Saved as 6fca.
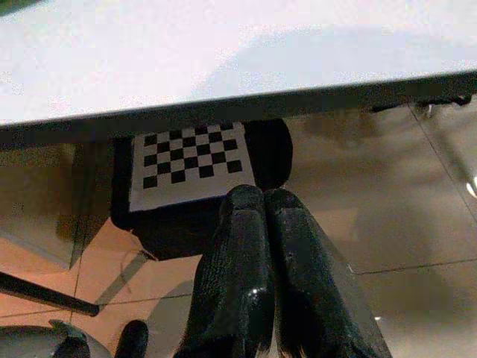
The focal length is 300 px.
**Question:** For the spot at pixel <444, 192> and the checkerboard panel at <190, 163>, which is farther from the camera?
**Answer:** spot at pixel <444, 192>

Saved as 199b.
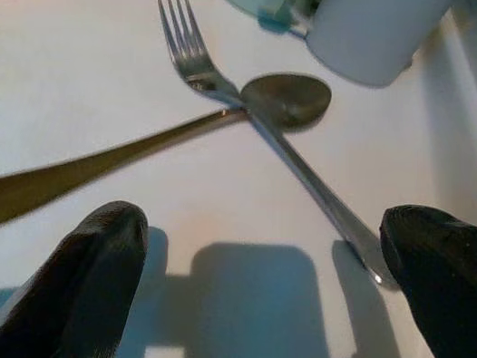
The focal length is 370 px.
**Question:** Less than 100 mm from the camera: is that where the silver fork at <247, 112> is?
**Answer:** no

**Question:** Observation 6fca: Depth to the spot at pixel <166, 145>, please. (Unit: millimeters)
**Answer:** 706

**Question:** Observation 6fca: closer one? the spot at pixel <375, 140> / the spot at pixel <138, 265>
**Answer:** spot at pixel <138, 265>

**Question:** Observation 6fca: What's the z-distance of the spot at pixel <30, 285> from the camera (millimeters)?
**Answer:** 537

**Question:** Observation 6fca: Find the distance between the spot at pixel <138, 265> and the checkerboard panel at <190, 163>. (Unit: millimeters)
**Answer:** 342

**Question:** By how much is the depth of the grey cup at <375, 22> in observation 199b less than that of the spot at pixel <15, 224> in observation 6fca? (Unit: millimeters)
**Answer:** 417

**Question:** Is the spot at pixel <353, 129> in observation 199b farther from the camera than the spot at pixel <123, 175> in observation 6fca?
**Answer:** no

